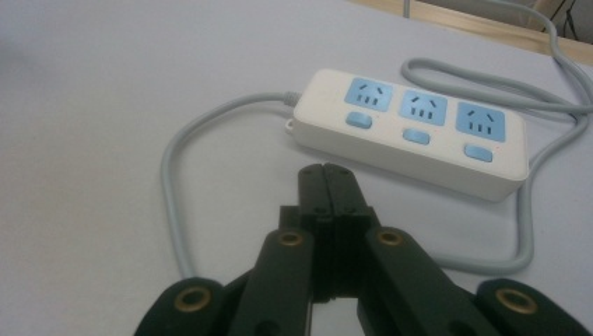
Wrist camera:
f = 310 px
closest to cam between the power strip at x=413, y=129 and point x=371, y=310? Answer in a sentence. Between point x=371, y=310 and the power strip at x=413, y=129, the nearer to the camera turns out to be point x=371, y=310.
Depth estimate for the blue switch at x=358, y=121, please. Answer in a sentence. The blue switch at x=358, y=121 sits 220mm from the camera.
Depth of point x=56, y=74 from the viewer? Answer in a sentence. The distance from the camera to point x=56, y=74 comes out to 308mm.
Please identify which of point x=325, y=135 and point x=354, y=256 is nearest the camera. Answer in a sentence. Measured from the camera, the closer of point x=325, y=135 and point x=354, y=256 is point x=354, y=256.
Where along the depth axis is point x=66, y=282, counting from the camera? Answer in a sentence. From where the picture was taken, point x=66, y=282 is about 184mm away.
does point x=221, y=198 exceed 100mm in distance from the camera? Yes.
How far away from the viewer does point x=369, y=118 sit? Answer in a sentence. Point x=369, y=118 lies at roughly 223mm from the camera.
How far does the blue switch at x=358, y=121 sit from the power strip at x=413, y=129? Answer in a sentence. A string stretched from the power strip at x=413, y=129 to the blue switch at x=358, y=121 would measure 40mm.
